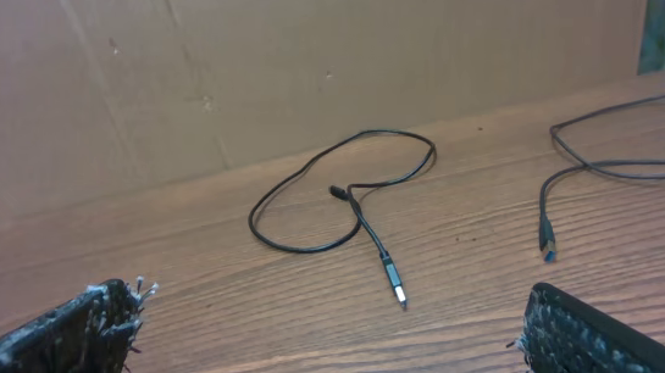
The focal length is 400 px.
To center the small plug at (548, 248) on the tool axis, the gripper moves 0.180 m right and 0.138 m down.
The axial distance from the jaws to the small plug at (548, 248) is 0.201 m.
